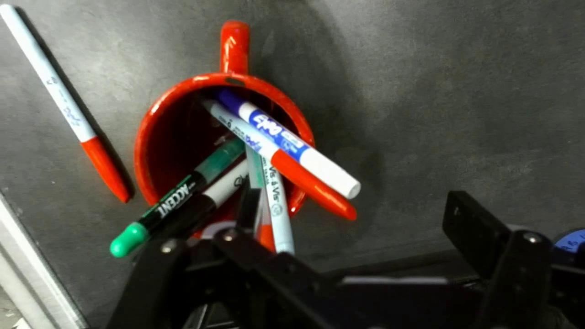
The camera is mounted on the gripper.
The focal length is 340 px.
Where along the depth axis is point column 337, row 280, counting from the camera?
Roughly 299 mm
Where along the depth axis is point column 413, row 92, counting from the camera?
Roughly 247 mm
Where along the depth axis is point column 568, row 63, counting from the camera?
Roughly 248 mm
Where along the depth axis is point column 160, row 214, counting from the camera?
Roughly 164 mm
